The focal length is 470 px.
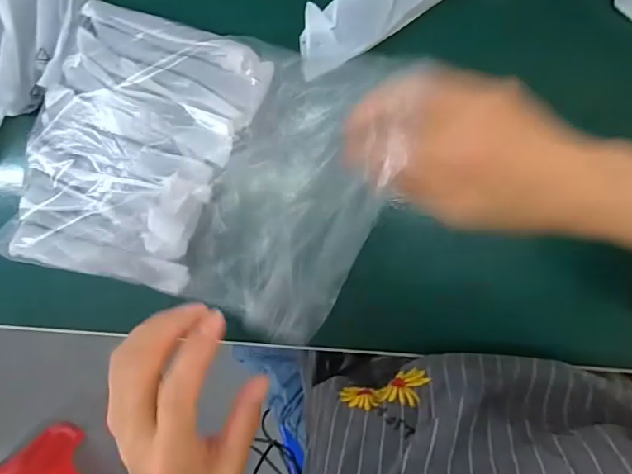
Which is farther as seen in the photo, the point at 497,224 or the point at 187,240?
the point at 187,240

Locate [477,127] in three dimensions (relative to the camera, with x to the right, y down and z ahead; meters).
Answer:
(0.082, -0.057, 0.245)

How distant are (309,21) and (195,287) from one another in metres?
0.230

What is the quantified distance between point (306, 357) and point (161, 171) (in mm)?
240

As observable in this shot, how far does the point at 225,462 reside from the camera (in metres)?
0.266

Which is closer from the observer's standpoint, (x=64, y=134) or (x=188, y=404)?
(x=188, y=404)

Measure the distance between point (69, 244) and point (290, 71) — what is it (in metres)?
0.223

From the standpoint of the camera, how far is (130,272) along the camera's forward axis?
0.360 meters

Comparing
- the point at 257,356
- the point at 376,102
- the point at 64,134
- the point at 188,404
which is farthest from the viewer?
the point at 257,356

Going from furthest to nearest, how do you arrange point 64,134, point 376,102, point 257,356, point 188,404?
point 257,356, point 64,134, point 376,102, point 188,404

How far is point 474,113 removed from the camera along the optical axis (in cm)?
24.5

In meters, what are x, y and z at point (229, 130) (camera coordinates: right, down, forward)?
(-0.065, -0.079, 0.333)

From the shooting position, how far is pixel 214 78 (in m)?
0.341

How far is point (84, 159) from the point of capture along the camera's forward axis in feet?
1.120

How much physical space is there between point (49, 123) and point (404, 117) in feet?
0.902

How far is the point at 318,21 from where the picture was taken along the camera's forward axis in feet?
1.146

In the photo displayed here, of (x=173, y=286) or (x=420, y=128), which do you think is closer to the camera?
(x=420, y=128)

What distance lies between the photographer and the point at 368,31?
34.4cm

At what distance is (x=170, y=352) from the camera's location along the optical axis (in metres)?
0.245

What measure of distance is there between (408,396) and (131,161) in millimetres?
259

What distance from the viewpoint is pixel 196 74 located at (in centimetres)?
33.8

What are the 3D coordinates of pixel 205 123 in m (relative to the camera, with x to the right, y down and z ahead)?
(-0.082, -0.084, 0.331)

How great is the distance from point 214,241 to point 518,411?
24.0 cm
